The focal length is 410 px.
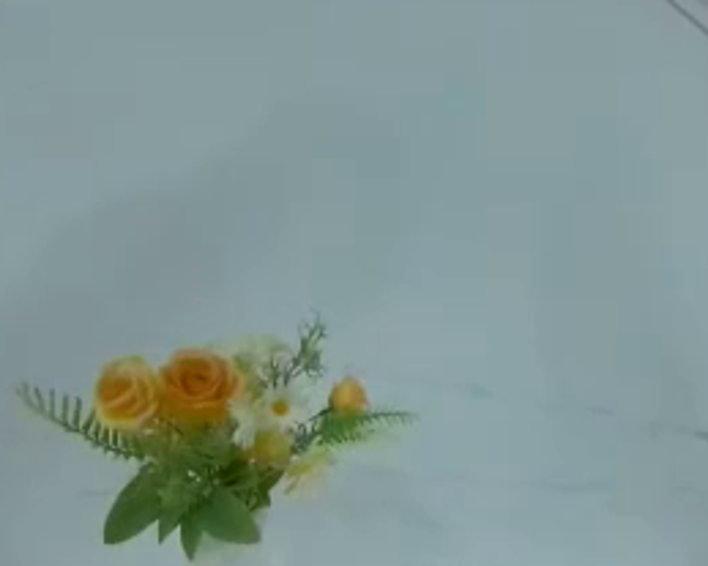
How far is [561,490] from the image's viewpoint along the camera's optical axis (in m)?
0.413

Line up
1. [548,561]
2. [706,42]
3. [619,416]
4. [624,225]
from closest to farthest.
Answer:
1. [548,561]
2. [619,416]
3. [624,225]
4. [706,42]

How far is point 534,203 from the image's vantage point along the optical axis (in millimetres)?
502

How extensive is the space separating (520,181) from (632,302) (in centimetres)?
23.5

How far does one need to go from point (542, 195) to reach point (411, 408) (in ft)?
1.071

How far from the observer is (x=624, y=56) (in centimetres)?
63.1

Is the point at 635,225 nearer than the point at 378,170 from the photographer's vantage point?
No

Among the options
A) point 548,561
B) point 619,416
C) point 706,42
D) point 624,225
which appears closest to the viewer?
point 548,561

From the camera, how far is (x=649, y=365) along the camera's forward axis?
48.2 centimetres

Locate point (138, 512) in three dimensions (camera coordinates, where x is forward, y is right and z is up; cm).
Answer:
(20.5, -12.9, -12.3)

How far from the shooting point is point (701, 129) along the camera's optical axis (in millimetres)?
641

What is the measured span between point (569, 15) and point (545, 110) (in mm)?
254

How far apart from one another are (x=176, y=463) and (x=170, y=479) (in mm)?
13

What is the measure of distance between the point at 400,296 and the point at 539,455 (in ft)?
0.822

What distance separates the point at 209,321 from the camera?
1.286ft

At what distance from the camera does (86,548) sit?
12.30 inches

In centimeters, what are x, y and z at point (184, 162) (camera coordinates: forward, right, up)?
(42.6, -17.3, 12.5)

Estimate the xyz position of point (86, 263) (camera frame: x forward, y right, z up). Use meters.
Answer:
(0.383, -0.257, 0.026)

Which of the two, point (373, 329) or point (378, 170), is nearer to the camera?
point (373, 329)

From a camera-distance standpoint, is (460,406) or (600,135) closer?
(460,406)

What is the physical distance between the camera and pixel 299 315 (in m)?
0.410

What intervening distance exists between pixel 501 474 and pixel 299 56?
53.9 centimetres

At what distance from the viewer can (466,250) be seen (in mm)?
465
